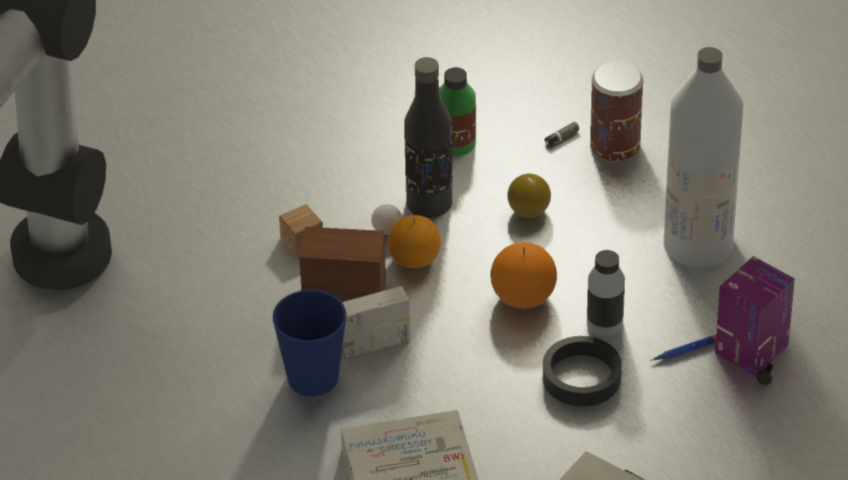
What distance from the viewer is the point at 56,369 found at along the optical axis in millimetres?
3754

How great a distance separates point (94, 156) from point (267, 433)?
41.1 centimetres

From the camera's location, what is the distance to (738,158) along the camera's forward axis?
3.776 meters

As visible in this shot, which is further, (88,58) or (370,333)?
(88,58)

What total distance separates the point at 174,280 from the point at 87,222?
0.136 metres

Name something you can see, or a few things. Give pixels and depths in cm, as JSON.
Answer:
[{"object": "pen", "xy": [686, 348], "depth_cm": 375.1}, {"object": "bottle", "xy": [460, 109], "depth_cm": 396.6}]

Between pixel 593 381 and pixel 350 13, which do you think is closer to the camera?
pixel 593 381

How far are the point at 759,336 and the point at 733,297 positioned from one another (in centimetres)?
5.7

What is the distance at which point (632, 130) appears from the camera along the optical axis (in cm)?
397.3

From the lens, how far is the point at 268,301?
3.833 m

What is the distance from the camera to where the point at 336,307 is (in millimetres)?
3688

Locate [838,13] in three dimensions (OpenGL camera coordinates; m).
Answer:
(0.567, 0.310, -4.218)

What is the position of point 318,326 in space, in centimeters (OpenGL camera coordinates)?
(-12.7, -10.4, -372.3)

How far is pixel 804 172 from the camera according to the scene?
13.084 ft

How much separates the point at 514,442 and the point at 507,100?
0.614m

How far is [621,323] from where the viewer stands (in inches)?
148.84

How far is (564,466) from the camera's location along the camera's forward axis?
3627 millimetres
